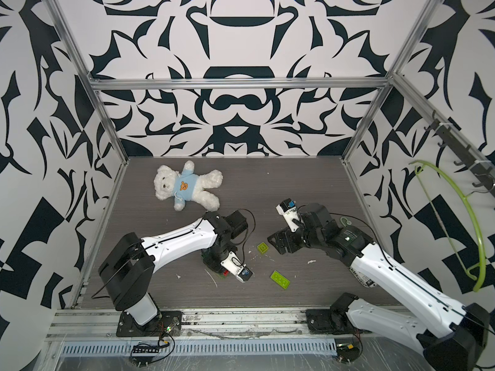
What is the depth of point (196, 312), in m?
0.78
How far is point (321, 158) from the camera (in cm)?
125.1
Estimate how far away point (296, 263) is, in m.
0.89
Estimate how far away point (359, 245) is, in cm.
51.8
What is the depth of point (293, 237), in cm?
67.3
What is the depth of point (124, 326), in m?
0.74
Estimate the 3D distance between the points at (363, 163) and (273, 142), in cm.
43.2
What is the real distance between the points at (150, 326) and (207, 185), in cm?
54.2
